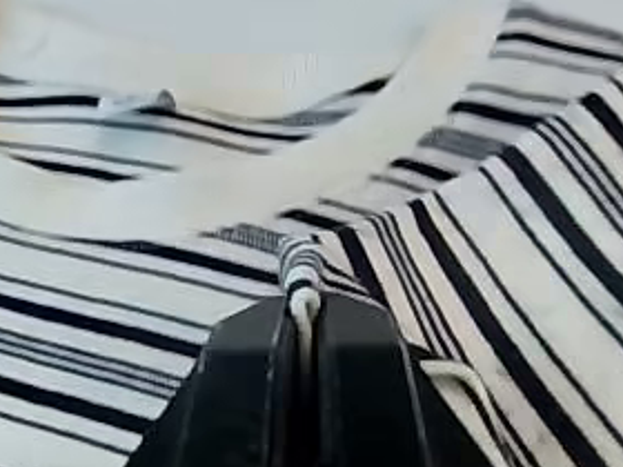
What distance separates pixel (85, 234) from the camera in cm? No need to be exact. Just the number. 15
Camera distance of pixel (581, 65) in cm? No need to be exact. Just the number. 16
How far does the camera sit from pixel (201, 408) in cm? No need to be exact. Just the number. 7
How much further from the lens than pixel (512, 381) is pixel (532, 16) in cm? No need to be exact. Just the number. 6
